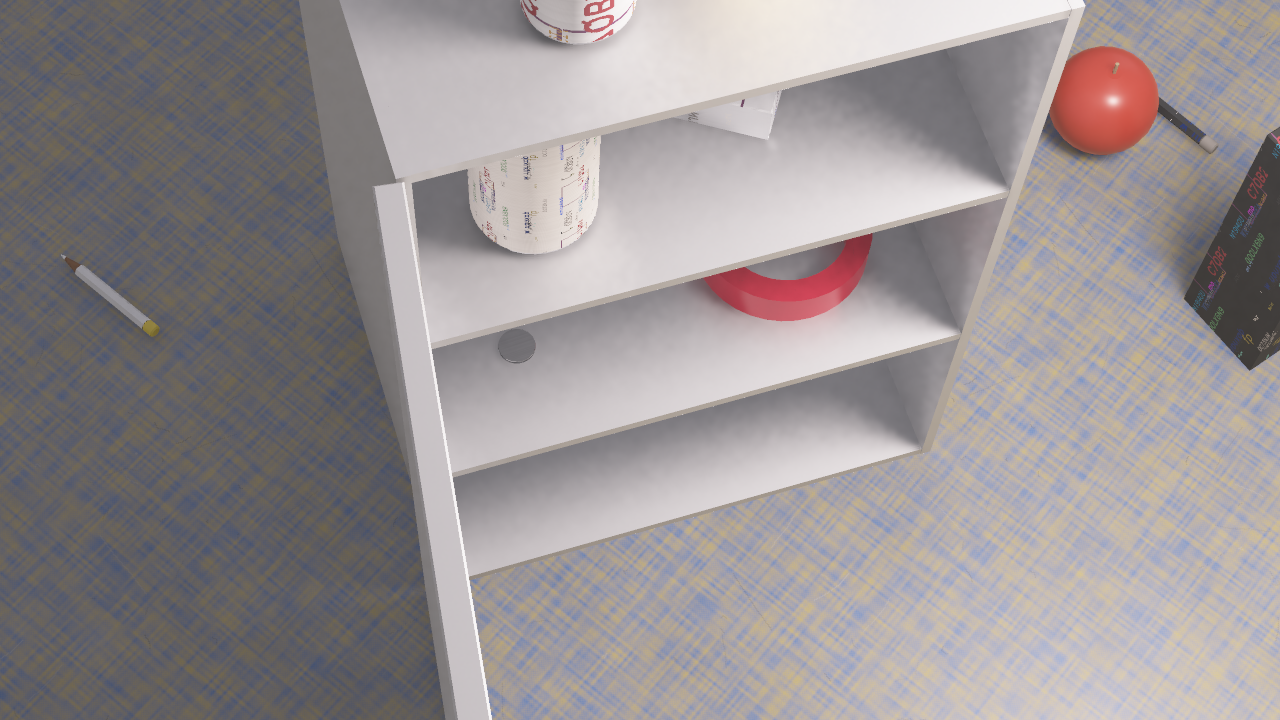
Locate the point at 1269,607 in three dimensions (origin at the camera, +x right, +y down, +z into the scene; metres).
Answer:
(0.396, 0.156, 1.458)

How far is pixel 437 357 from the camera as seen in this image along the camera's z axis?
1.330m

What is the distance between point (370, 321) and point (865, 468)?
330 millimetres

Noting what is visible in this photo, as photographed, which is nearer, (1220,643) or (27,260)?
(1220,643)

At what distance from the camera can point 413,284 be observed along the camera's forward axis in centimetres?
98.6

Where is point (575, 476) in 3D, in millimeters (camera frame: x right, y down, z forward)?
(-41, 74, 1475)

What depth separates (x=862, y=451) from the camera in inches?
58.65

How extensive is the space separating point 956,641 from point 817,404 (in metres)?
0.179

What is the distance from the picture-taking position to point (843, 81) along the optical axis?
1.233m

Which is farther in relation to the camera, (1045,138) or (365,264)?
(1045,138)

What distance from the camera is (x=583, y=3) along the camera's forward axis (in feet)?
3.321

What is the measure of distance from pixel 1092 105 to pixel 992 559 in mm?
319

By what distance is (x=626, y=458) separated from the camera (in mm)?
1482

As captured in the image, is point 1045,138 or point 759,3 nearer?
point 759,3

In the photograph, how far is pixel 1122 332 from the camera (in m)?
1.543

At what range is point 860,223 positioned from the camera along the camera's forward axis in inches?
47.00

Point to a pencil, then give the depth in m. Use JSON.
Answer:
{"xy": [113, 297], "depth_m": 1.521}

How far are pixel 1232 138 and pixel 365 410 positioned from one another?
63.0cm
